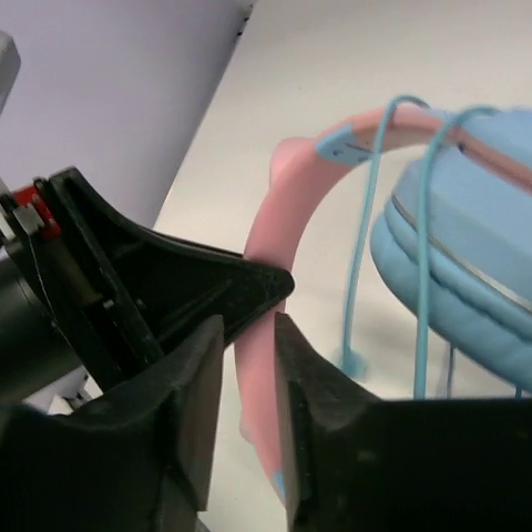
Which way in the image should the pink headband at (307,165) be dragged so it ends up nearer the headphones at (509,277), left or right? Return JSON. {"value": "right"}
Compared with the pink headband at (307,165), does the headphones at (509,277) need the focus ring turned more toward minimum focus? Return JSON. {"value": "yes"}
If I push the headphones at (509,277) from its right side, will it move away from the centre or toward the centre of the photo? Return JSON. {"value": "toward the centre"}
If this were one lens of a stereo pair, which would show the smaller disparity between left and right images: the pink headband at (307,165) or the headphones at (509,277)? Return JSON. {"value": "the pink headband"}
